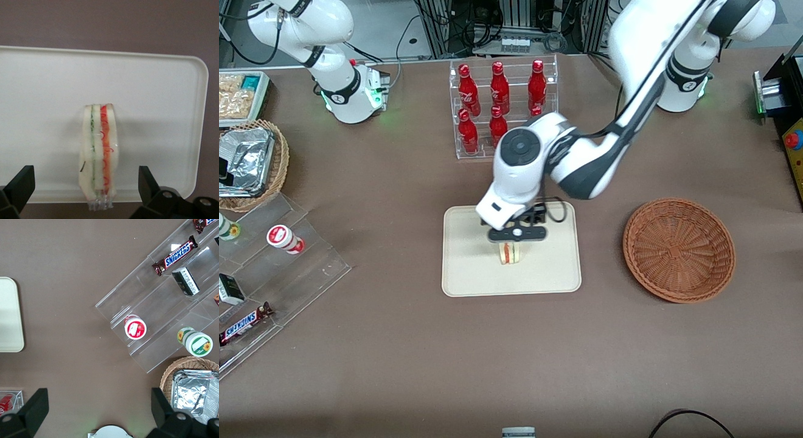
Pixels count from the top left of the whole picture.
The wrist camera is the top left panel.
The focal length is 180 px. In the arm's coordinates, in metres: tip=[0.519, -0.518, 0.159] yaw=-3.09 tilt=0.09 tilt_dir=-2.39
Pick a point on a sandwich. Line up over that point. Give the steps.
Sandwich: at (99, 155)
Spot straight below the gripper: (87, 140)
Gap right in the image ~ 0.016 m
Gap up in the image ~ -0.018 m
Image right, in the arm's axes = (cos(yaw), sin(yaw)) = (cos(-3.09), sin(-3.09)) = (-0.999, -0.052)
Image up, in the arm's axes = (-sin(yaw), cos(yaw)) = (0.052, -0.999)
Move = gap right * image right + gap up * image up = 0.016 * (-0.999, -0.052) + (-0.018) * (0.052, -0.999) = (-0.017, 0.017) m
Goal = tip + move = (0.519, -0.518) + (-0.017, 0.017) = (0.502, -0.501) m
Length of the move = sqrt((-0.017)**2 + 0.017**2) = 0.024 m
Already lined up (within 0.02 m)? 0.024 >= 0.02, so no
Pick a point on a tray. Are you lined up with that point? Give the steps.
Tray: at (22, 114)
Spot straight below the gripper: (87, 140)
Gap right in the image ~ -0.109 m
Gap up in the image ~ 0.035 m
Image right, in the arm's axes = (cos(yaw), sin(yaw)) = (cos(-3.09), sin(-3.09)) = (-0.999, -0.052)
Image up, in the arm's axes = (-sin(yaw), cos(yaw)) = (0.052, -0.999)
Move = gap right * image right + gap up * image up = -0.109 * (-0.999, -0.052) + 0.035 * (0.052, -0.999) = (0.111, -0.029) m
Goal = tip + move = (0.519, -0.518) + (0.111, -0.029) = (0.630, -0.547) m
Length of the move = sqrt(0.111**2 + (-0.029)**2) = 0.115 m
Lined up (within 0.02 m)? 0.115 >= 0.02, so no
